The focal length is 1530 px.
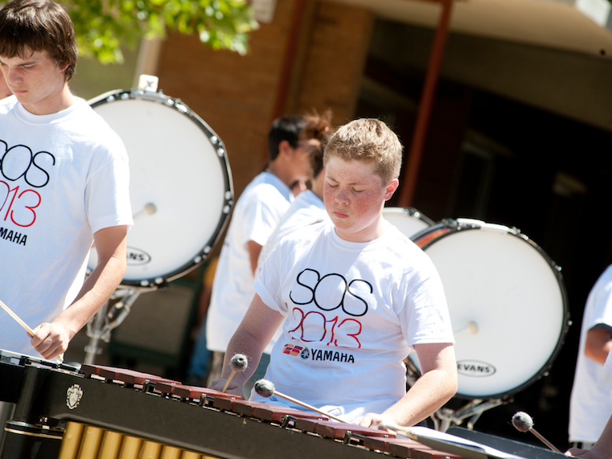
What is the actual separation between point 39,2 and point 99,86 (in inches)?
455

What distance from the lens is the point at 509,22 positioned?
555 inches

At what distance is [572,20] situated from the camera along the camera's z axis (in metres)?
13.0

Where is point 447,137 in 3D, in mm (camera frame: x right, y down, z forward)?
(1811, -1173, 19644)

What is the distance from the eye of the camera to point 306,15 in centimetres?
1513

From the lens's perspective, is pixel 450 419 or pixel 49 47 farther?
pixel 450 419

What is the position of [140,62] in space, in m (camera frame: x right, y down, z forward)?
(-1.74, -1.76, 16.11)

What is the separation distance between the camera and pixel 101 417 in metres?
4.27

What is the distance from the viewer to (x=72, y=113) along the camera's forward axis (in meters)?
5.23

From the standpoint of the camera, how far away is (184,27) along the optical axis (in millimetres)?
11053

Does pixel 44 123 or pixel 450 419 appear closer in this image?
pixel 44 123

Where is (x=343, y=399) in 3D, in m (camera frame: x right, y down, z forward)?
(0.11, 0.51, 4.59)

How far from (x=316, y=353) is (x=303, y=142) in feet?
12.0

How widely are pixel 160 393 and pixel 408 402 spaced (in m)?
0.73

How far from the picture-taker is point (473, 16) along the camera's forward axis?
1436 cm

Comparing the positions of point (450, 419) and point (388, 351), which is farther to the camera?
point (450, 419)

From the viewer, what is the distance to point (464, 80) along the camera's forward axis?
18.6m

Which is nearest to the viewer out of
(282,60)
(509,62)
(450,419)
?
(450,419)

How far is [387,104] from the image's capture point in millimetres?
18455

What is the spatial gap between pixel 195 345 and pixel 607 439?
9.36 m

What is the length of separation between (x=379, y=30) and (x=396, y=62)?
1.36 metres

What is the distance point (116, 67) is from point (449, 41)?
415 centimetres

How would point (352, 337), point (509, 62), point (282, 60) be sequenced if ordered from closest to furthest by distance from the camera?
1. point (352, 337)
2. point (282, 60)
3. point (509, 62)
